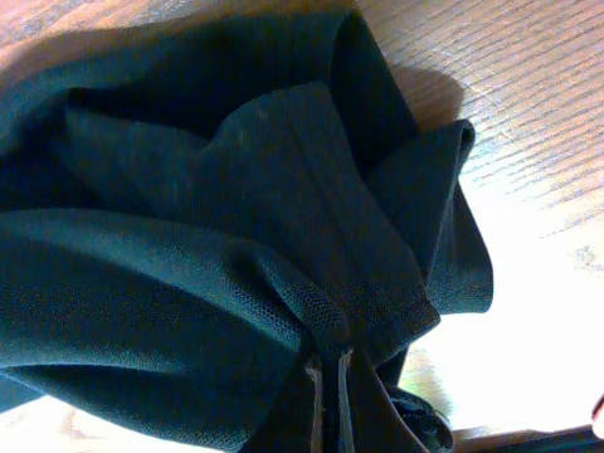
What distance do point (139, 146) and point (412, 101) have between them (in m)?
0.11

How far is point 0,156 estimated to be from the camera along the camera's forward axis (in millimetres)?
186

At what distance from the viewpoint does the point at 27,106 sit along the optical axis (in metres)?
0.17

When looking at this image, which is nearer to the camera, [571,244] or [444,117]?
[444,117]

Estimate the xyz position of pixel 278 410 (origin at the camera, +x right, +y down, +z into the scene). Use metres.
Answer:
(-0.004, 0.030, 0.066)

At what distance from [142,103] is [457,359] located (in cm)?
23.6

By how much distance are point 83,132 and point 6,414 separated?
0.28 meters

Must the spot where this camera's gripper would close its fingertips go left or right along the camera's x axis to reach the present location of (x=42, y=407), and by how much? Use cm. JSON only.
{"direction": "left", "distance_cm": 20.6}

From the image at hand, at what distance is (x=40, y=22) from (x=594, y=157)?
23.2cm

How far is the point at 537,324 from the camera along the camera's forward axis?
0.24 meters

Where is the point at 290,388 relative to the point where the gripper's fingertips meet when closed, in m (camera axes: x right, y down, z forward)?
(-0.008, -0.006, -0.022)

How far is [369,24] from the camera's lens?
14.8 centimetres

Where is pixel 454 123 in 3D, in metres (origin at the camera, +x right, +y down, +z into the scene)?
(0.061, -0.040, 0.157)

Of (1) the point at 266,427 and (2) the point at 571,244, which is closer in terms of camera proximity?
(1) the point at 266,427

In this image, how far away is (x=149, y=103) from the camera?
0.17 metres

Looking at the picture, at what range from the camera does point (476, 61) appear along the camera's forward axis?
0.499 feet

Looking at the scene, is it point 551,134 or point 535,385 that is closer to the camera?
point 551,134

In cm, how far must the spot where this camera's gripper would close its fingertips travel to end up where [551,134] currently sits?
14.4

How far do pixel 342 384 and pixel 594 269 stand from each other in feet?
0.67

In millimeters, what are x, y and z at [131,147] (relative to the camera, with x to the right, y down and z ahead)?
(-66, -31, 163)

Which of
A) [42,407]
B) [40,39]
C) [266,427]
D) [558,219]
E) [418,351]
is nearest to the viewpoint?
[266,427]

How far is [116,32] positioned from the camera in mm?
158

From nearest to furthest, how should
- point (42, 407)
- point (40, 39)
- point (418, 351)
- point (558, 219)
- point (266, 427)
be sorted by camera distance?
1. point (266, 427)
2. point (40, 39)
3. point (558, 219)
4. point (418, 351)
5. point (42, 407)

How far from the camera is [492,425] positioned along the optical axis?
1.022 ft

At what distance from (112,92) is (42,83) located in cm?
2.8

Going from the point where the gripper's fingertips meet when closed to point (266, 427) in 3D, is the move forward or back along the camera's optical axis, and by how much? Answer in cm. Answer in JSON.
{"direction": "back", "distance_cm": 3.3}

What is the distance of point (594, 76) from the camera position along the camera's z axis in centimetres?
15.1
